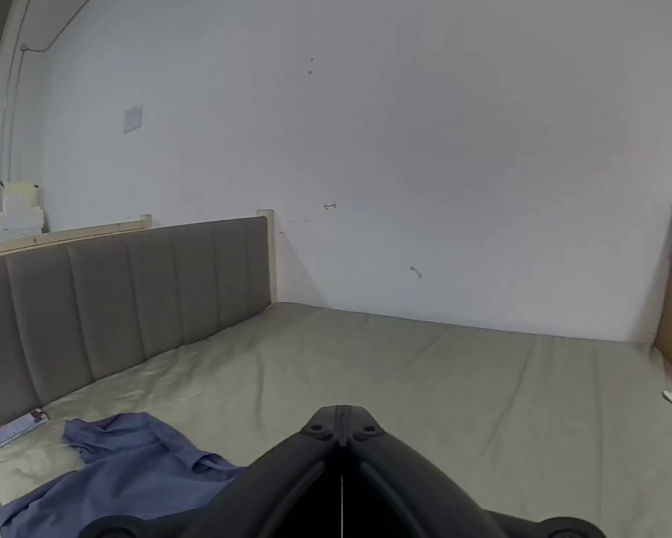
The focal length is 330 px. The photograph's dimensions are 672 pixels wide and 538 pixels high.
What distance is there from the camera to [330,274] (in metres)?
1.28

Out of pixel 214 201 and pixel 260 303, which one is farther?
pixel 214 201

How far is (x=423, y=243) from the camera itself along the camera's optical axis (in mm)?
1098

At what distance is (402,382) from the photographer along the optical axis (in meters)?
0.71

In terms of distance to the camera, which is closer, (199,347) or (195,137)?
(199,347)

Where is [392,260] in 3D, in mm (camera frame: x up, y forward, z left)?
(30, 1157, -203)

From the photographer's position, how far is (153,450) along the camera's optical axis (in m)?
0.45

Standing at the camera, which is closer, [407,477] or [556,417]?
[407,477]

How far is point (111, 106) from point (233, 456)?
2382 millimetres

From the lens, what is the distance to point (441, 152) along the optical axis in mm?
1012

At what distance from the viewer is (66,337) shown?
1.904ft

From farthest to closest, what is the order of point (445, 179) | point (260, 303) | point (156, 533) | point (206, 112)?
point (206, 112), point (260, 303), point (445, 179), point (156, 533)

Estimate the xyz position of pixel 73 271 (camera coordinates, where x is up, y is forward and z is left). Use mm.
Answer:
(-1, 599, 604)

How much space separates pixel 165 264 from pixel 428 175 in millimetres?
872

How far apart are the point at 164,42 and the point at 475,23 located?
1657mm

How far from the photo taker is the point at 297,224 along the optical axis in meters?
1.30

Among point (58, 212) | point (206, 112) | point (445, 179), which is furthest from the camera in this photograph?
point (58, 212)

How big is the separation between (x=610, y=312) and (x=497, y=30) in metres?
1.03

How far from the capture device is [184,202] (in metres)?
1.56

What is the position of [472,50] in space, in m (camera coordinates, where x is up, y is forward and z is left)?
(0.739, 0.884, -0.456)

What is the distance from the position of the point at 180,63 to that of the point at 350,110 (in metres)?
1.08

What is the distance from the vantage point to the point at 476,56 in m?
0.89

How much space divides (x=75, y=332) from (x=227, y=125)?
111.2 centimetres
